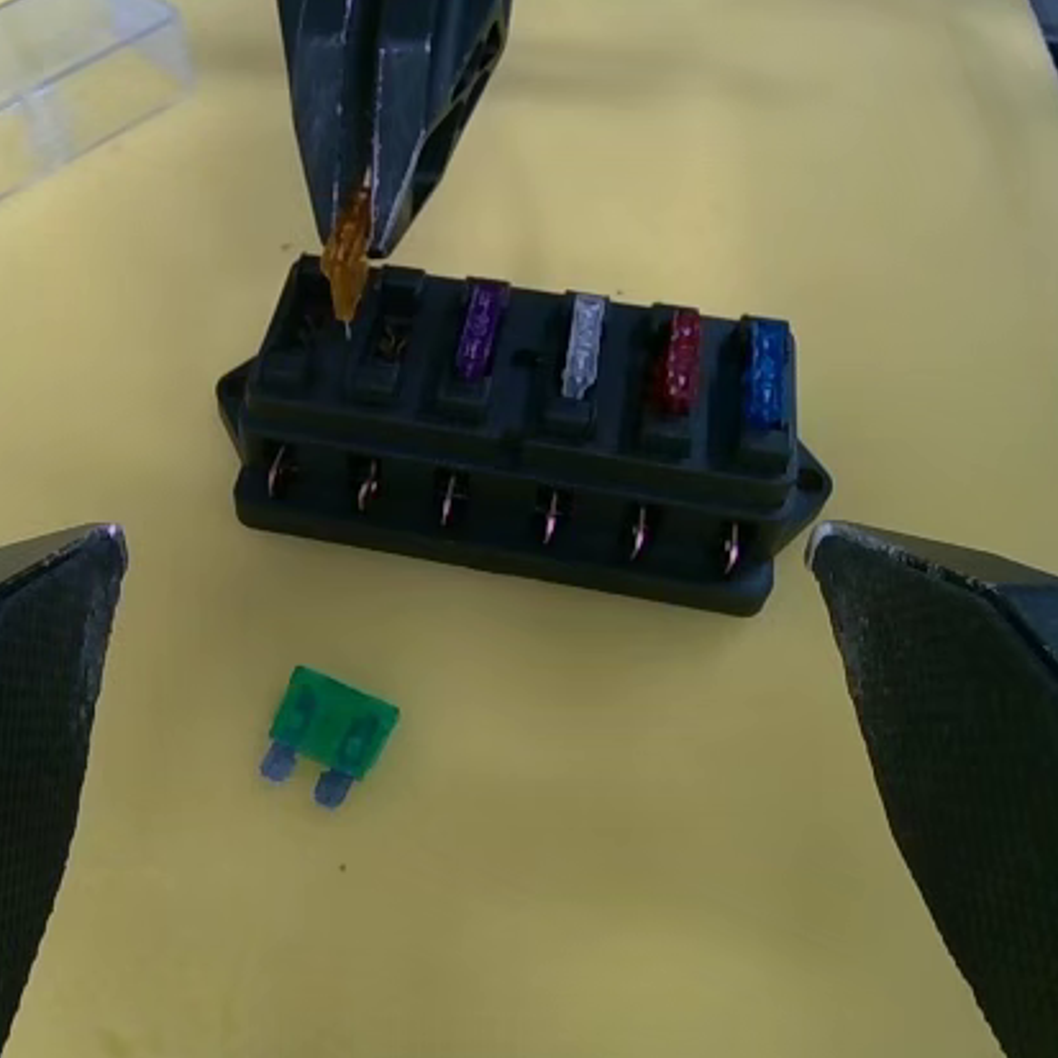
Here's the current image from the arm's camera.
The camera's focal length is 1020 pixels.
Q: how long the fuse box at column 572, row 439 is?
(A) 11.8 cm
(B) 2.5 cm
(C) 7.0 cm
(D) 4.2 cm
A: A
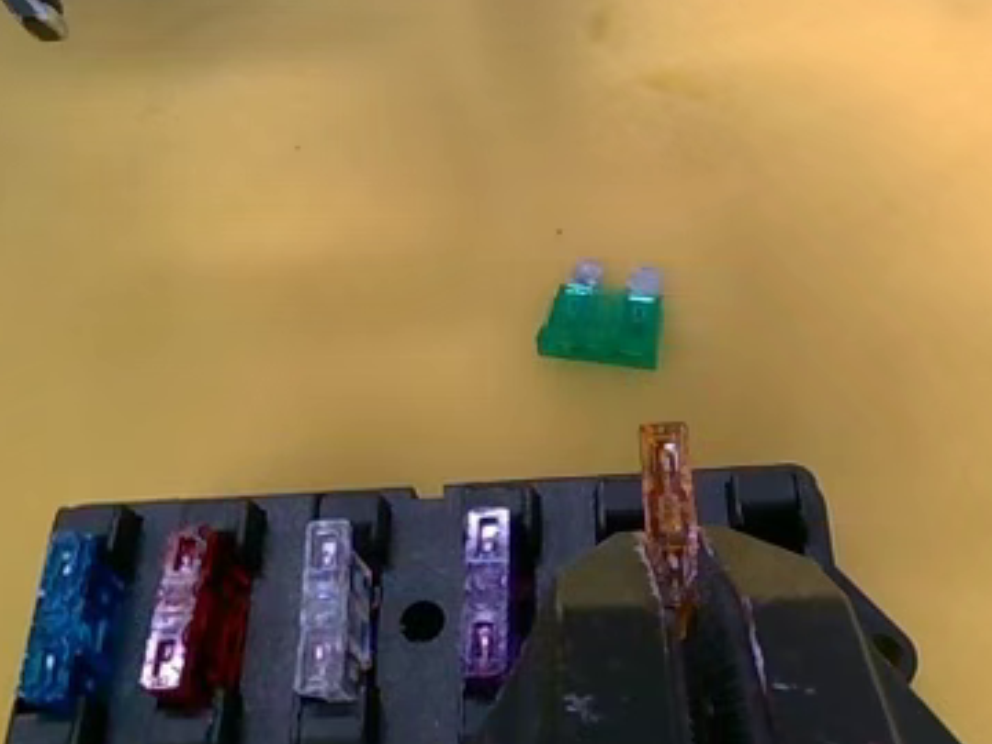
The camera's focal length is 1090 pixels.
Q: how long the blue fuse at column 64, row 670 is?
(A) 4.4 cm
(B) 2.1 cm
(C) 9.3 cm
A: B
